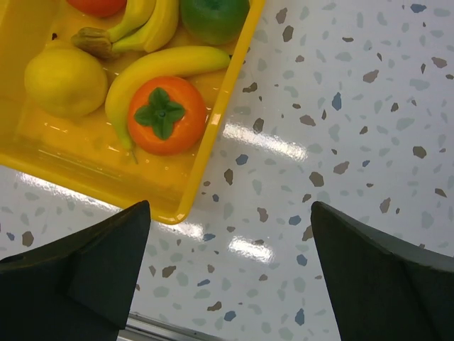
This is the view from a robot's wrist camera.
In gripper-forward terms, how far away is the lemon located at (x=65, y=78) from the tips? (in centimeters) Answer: 16.4 cm.
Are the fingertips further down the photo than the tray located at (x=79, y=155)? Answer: Yes.
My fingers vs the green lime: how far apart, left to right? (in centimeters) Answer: Left by 1.7 cm.
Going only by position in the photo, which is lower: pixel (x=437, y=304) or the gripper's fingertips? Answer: Pixel (x=437, y=304).
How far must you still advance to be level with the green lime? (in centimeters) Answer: 22.5 cm.
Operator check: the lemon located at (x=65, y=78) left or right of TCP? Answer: Left.
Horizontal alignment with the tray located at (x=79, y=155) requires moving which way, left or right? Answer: Left.
